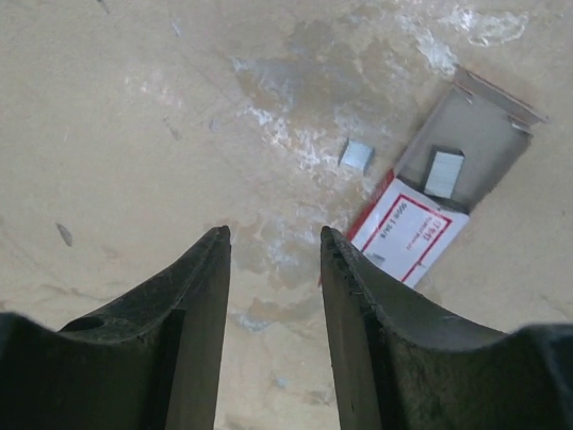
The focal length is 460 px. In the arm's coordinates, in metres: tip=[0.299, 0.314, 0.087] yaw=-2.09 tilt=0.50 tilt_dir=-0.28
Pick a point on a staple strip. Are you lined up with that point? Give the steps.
Staple strip: pixel (445, 176)
Spot straight below the gripper: (294, 185)
Gap right in the image: about 0.065 m
Gap up in the image: about 0.011 m
Image right, in the arm's axes = (cos(yaw), sin(yaw)) = (cos(-2.09), sin(-2.09)) = (-0.496, -0.868)
Image up, in the arm's axes = (-sin(yaw), cos(yaw)) = (0.868, -0.496)
Move = gap right * image right + gap up * image up = 0.065 * (-0.496, -0.868) + 0.011 * (0.868, -0.496) = (-0.023, -0.062) m
New position = tip + move = (0.299, 0.314) + (-0.023, -0.062) = (0.276, 0.252) m
Distance to move = sqrt((-0.023)^2 + (-0.062)^2) = 0.066 m
Lined up (within 0.02 m)? 0.066 >= 0.02, so no
